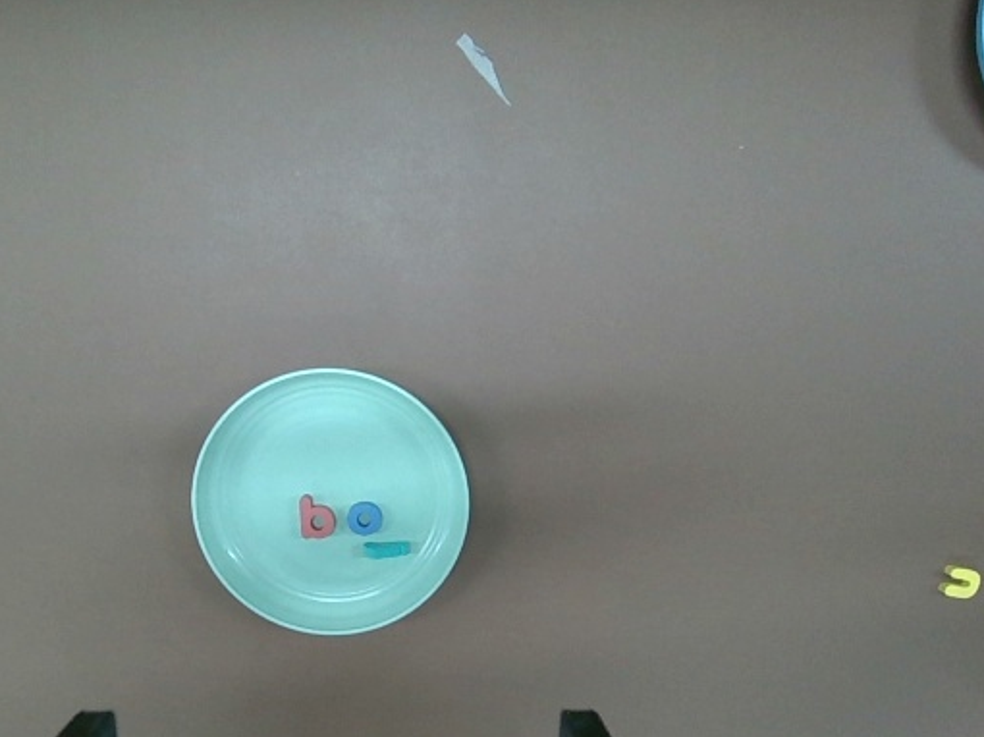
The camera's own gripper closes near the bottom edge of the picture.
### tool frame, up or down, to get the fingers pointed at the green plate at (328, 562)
down

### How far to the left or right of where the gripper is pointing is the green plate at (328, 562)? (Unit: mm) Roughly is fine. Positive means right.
-35

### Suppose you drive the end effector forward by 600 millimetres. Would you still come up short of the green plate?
no

